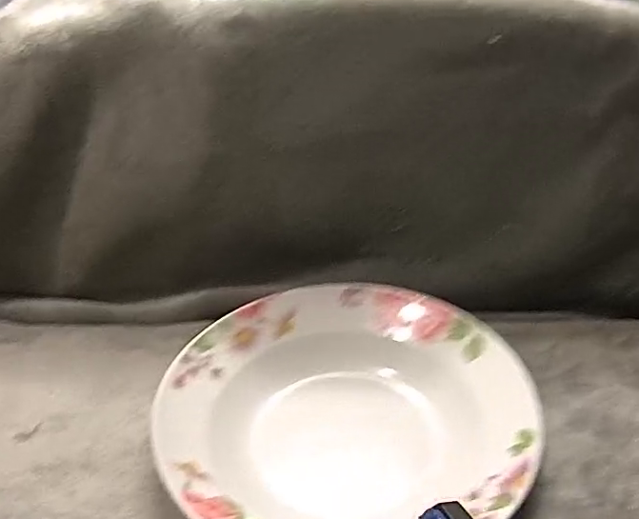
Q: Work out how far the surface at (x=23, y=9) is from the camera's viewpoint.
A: I'd say 28.8cm.
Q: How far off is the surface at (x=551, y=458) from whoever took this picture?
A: Its depth is about 26.3cm.
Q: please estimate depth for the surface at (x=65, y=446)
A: Roughly 26.6cm.
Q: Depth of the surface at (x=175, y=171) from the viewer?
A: I'd say 30.9cm.
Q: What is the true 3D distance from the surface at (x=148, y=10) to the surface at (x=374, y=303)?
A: That's roughly 19.7cm.
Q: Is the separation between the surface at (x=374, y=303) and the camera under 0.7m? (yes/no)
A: Yes
